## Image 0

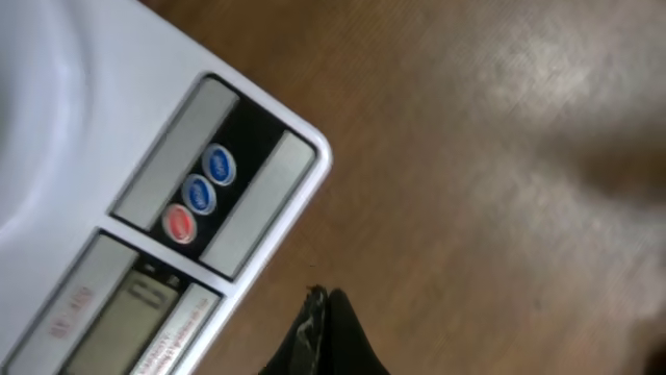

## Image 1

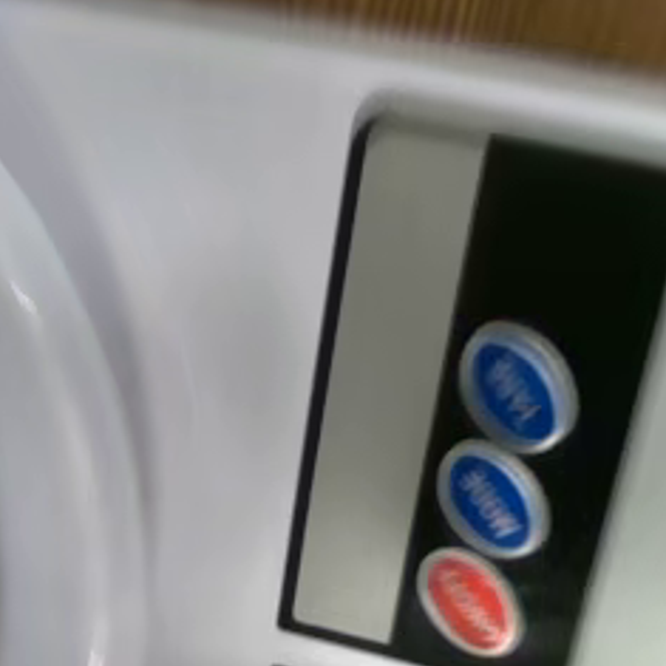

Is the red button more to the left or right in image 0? Left.
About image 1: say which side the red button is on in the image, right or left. Right.
